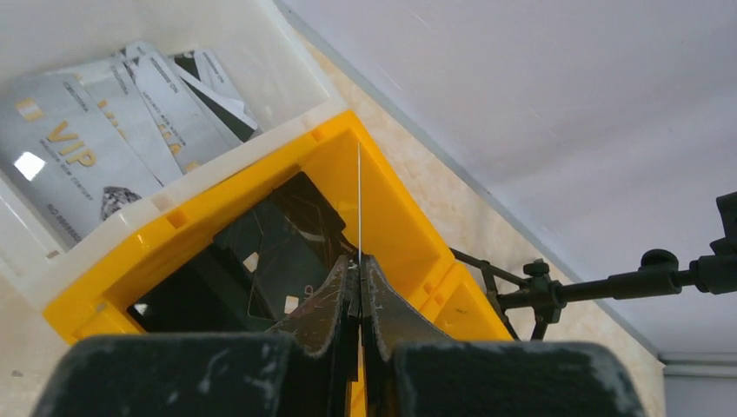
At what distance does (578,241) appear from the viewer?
466mm

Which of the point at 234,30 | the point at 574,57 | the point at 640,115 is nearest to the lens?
the point at 234,30

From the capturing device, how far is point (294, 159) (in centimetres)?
20.2

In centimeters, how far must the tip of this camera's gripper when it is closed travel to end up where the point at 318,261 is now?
12.2

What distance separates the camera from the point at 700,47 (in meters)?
0.26

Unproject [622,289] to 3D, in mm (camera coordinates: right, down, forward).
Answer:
(186, 58, 272)

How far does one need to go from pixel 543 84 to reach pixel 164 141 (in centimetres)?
29.9

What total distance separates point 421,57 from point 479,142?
0.11 metres

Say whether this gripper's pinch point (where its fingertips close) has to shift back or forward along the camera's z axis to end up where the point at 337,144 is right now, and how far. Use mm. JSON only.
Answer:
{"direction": "forward", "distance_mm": 91}

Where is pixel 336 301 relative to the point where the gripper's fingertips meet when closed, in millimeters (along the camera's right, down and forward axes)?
(-4, 2, -54)

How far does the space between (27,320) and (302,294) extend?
14.1 cm

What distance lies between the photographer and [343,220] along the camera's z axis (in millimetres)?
285

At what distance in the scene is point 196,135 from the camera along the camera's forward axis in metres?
0.24

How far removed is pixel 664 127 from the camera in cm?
31.9

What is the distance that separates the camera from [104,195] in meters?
0.20

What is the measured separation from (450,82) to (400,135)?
68mm

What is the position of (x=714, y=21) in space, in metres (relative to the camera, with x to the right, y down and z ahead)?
(0.232, -0.127, 0.250)

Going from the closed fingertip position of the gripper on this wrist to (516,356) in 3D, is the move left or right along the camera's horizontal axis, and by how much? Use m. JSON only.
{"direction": "right", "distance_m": 0.017}

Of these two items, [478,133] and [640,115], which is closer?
[640,115]

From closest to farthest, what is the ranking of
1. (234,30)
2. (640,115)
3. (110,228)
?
(110,228) → (234,30) → (640,115)

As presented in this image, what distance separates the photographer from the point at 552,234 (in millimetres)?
469

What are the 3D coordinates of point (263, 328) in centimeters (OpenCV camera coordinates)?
(-6.4, 7.2, 22.9)

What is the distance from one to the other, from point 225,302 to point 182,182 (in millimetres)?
88

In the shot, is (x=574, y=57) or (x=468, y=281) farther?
(x=574, y=57)

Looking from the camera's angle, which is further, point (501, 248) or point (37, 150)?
point (501, 248)

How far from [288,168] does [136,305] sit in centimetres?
11.1

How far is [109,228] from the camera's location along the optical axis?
0.15 meters
